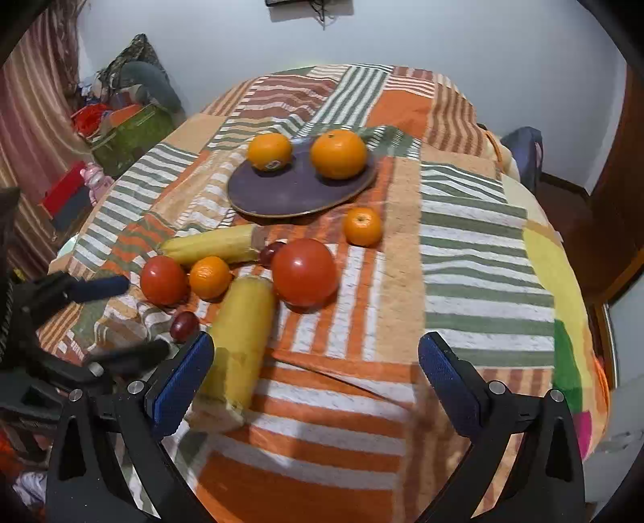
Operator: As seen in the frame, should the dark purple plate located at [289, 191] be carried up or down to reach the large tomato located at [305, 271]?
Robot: down
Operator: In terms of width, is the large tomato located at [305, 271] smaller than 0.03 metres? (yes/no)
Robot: no
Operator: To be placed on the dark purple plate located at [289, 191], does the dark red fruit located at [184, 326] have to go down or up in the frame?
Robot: up
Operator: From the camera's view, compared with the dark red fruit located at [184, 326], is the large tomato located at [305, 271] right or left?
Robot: right
